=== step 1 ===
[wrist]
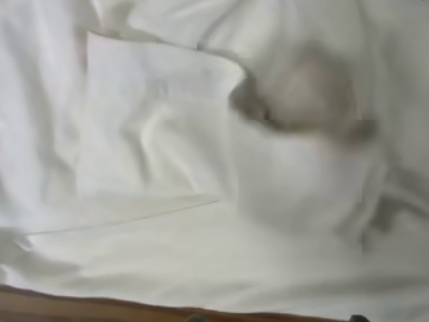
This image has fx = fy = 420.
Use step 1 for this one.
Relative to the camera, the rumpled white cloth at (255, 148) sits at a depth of 21 cm.
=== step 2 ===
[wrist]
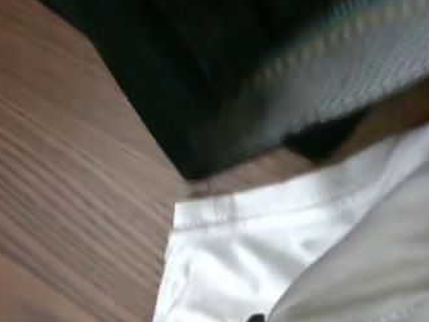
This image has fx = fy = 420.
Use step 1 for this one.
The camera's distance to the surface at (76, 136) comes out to 20 cm.
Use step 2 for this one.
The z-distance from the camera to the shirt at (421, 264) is 13 cm.
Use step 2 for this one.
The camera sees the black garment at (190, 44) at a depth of 6 cm.
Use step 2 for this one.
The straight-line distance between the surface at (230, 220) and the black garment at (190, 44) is 14 cm.
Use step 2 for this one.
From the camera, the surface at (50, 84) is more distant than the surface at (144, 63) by 15 cm.
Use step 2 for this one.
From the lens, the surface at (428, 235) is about 13 cm away.
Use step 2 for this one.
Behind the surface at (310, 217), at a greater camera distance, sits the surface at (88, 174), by 5 cm.
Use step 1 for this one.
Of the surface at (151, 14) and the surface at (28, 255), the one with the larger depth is the surface at (28, 255).
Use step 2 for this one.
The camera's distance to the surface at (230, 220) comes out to 19 cm.
